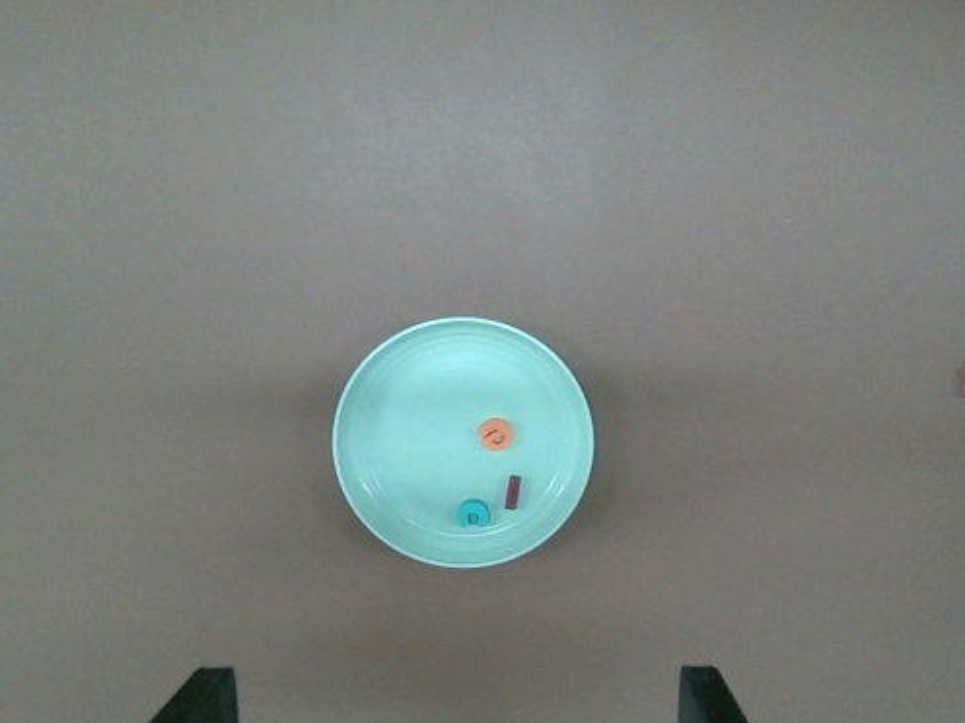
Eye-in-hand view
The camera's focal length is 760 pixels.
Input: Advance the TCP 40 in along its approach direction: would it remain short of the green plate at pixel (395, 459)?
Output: no
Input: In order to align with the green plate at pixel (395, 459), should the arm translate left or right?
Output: left
